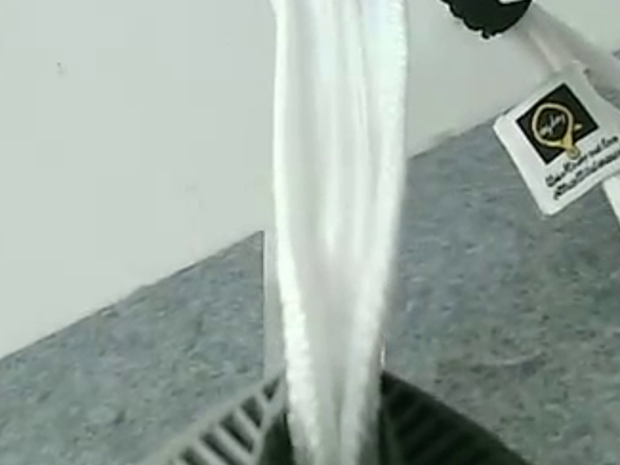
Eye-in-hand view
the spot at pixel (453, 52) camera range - 445 millimeters
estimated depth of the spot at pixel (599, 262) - 306 millimeters
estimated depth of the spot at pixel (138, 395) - 350 millimeters
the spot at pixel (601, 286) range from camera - 298 millimeters
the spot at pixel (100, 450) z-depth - 337 millimeters
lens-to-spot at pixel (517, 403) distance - 278 millimeters
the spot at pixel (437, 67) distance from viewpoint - 440 millimeters
